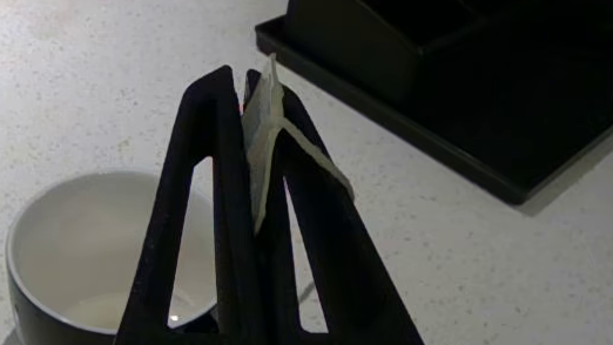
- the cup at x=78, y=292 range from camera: 13.4 inches
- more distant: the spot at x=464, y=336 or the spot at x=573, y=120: the spot at x=573, y=120
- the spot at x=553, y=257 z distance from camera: 19.2 inches
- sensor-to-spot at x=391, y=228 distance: 19.0 inches
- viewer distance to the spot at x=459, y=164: 20.8 inches
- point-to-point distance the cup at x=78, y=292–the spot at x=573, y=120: 15.7 inches
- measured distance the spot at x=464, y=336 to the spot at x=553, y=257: 3.7 inches
